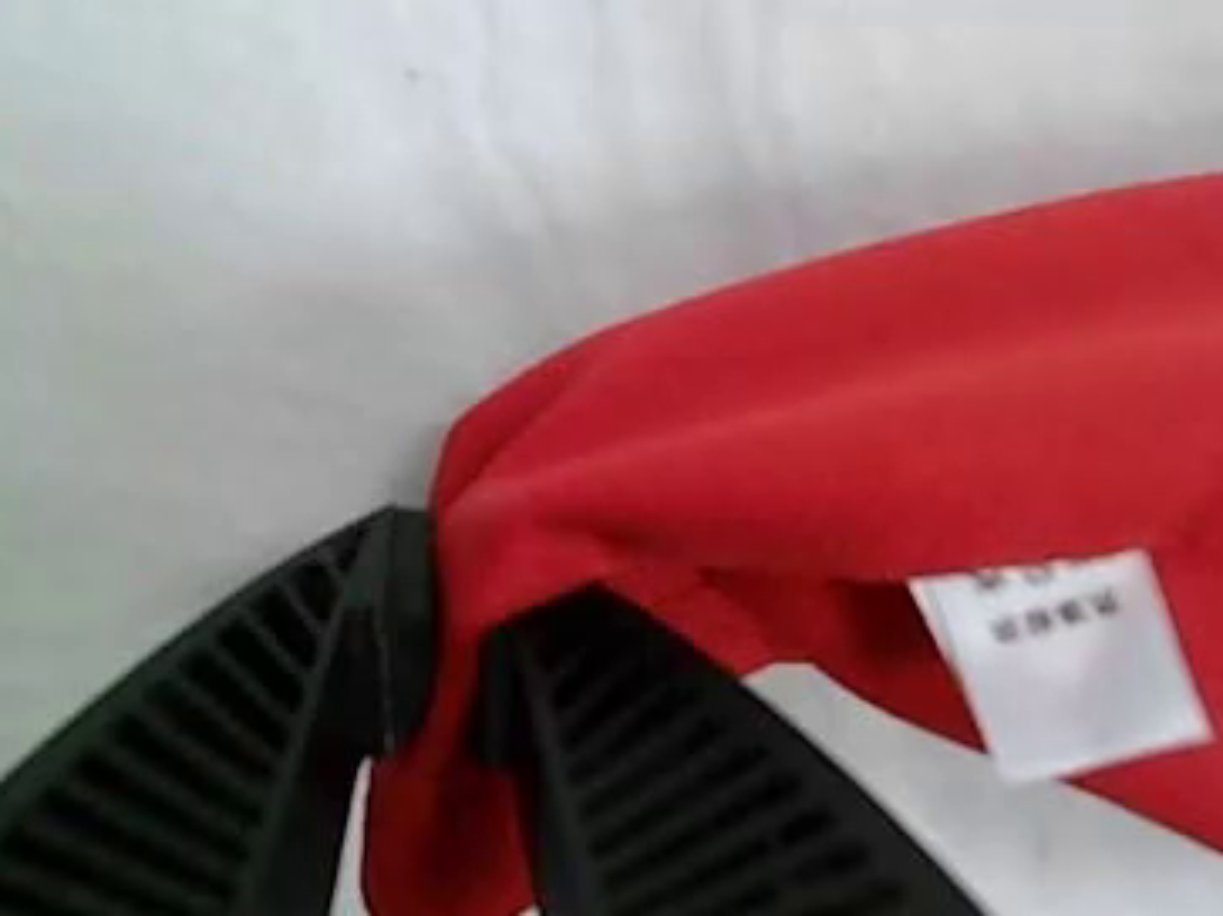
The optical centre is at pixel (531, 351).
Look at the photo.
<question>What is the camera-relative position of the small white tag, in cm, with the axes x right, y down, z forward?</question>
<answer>[4.4, 2.5, 12.8]</answer>
